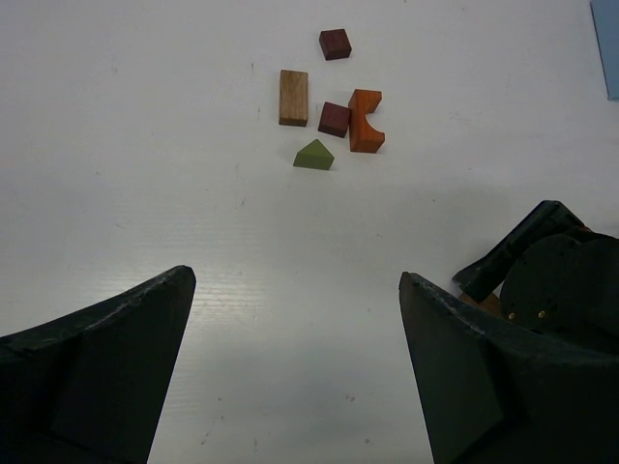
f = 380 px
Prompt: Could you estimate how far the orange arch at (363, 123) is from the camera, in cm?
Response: 39.1 cm, roughly.

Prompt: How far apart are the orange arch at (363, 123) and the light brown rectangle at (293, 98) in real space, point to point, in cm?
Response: Somewhere around 7.8 cm.

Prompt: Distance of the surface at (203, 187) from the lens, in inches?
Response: Somewhere near 14.8 in.

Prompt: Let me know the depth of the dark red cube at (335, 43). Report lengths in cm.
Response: Looks like 42.6 cm.

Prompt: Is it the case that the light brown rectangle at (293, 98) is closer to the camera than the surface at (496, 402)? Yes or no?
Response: No.

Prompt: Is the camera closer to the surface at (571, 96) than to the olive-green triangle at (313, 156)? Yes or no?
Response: No.

